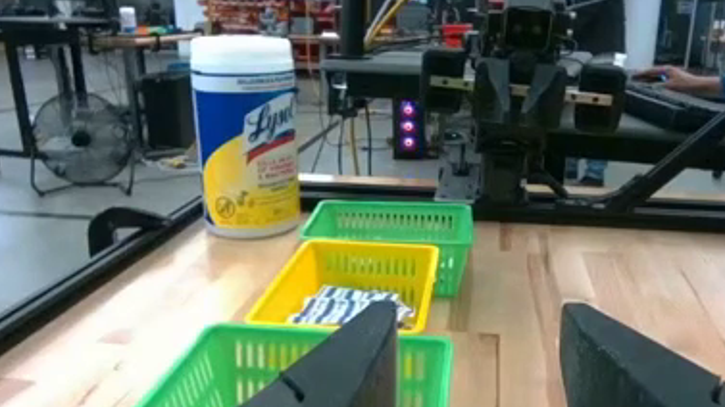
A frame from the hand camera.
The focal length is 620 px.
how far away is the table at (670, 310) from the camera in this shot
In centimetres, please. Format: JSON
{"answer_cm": 56.4}
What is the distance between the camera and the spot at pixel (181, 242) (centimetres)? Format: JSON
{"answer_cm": 75.0}
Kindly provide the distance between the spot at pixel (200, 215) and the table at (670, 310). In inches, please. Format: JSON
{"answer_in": 22.7}
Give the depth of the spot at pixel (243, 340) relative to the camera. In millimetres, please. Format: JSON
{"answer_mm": 418}
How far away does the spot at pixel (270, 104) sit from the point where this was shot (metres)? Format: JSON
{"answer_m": 0.726}
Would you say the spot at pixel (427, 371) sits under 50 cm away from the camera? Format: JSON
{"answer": true}
